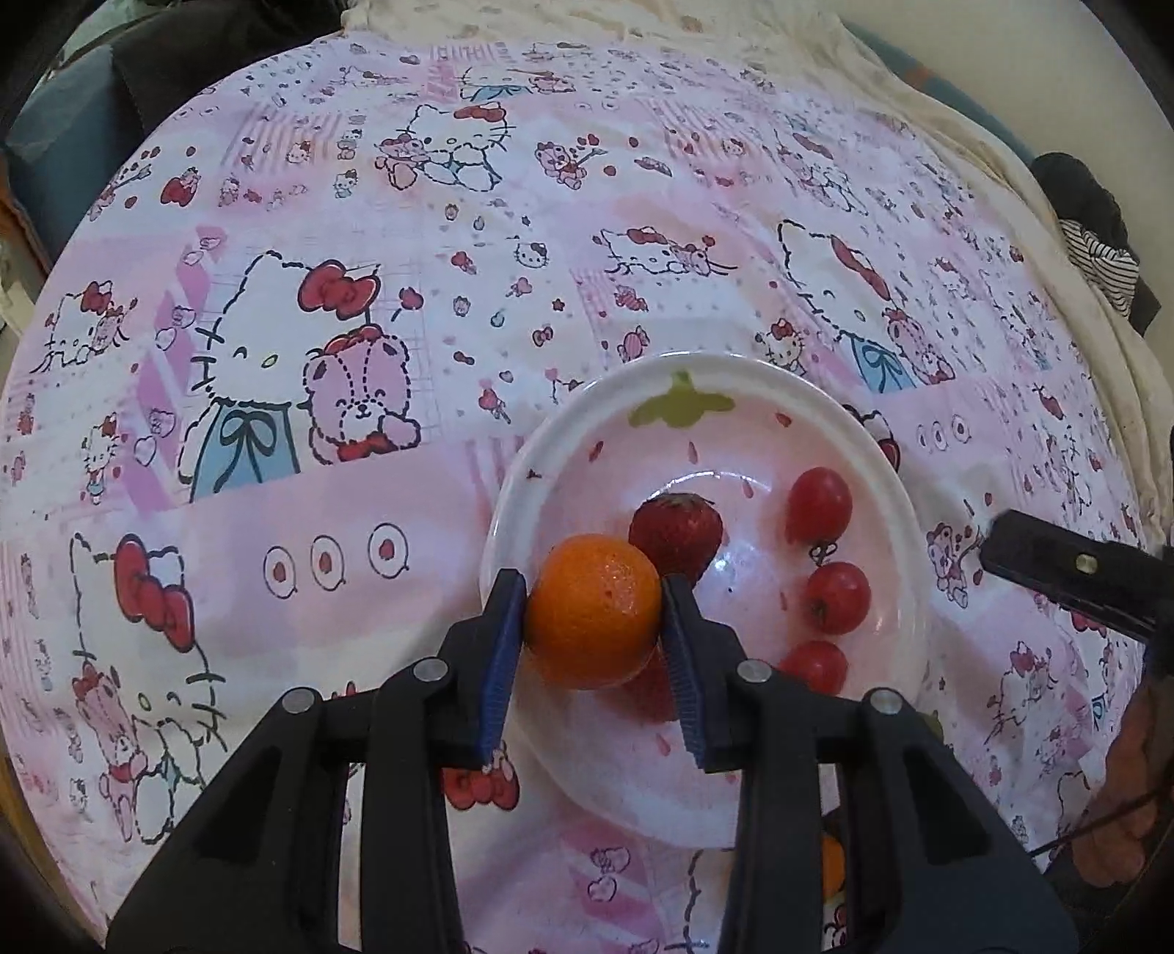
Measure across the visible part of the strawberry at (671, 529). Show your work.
True span: about 3.2 cm
Opposite edges: (637, 508), (713, 556)
Span in the image = sqrt((713 - 637)^2 + (556 - 508)^2) = 90 px
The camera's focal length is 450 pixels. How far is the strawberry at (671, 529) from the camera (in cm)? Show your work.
Distance from the camera = focal length * true span / span in the image = 450 * 3.2 / 90 = 16.0 cm
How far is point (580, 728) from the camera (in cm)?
13.2
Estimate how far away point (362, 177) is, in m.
0.205
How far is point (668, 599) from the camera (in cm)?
10.6
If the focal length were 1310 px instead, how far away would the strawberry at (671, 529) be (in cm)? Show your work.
Distance from the camera = focal length * true span / span in the image = 1310 * 3.2 / 90 = 46.6 cm
